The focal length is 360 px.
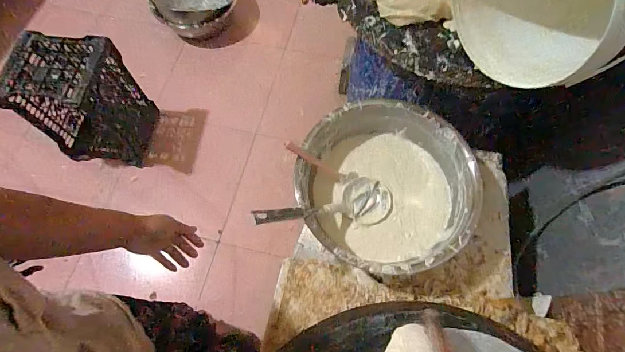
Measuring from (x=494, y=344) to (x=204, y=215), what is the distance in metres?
1.23

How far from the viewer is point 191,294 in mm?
1366

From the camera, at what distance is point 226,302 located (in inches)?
53.94

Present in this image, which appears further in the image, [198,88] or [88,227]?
[198,88]

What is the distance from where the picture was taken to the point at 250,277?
1.41 metres

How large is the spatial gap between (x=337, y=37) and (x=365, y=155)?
92.9 centimetres

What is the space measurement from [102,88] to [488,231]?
1441 mm

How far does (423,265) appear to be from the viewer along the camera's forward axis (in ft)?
2.28

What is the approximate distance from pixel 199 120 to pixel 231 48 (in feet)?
1.63

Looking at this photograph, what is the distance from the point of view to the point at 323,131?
2.779 ft

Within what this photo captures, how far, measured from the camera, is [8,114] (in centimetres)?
124.1

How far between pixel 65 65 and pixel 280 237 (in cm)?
101.3

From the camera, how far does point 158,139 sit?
1609 mm

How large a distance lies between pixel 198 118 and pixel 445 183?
1.18 metres

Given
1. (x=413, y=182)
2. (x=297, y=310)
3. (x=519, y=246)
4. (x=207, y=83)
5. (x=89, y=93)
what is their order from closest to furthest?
1. (x=297, y=310)
2. (x=413, y=182)
3. (x=519, y=246)
4. (x=89, y=93)
5. (x=207, y=83)

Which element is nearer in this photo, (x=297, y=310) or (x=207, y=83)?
(x=297, y=310)

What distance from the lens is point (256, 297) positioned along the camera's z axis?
1.38 metres

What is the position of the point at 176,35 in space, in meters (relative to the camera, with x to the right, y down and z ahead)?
(-0.701, -0.724, 1.832)

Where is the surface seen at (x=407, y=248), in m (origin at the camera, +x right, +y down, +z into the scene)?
(0.210, 0.160, 0.783)

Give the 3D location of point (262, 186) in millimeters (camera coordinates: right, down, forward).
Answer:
(-213, 43, 1530)

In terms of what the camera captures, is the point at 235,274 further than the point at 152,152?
No

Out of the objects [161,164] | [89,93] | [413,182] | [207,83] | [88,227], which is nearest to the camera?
[88,227]

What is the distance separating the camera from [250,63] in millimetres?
1848
